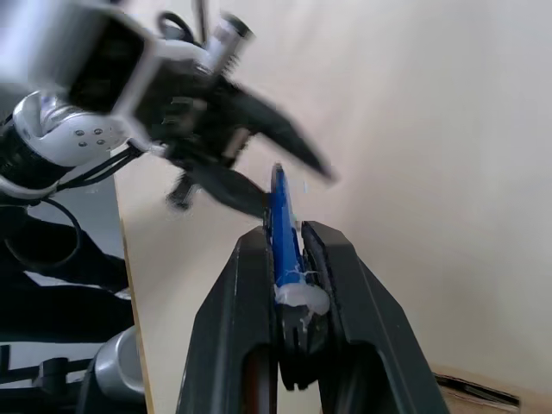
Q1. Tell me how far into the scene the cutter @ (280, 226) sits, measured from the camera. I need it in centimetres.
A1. About 8.6 centimetres.

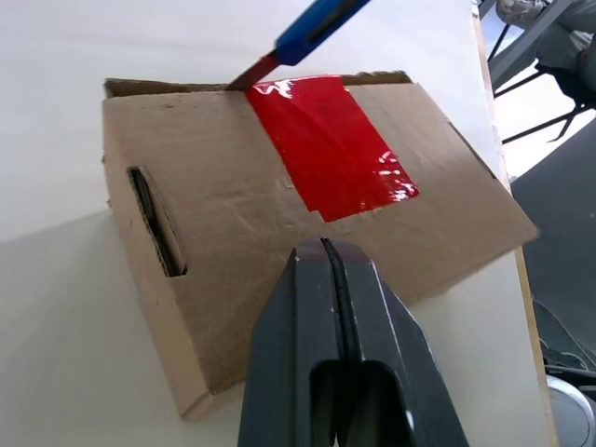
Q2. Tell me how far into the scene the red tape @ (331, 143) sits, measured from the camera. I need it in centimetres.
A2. About 12.6 centimetres.

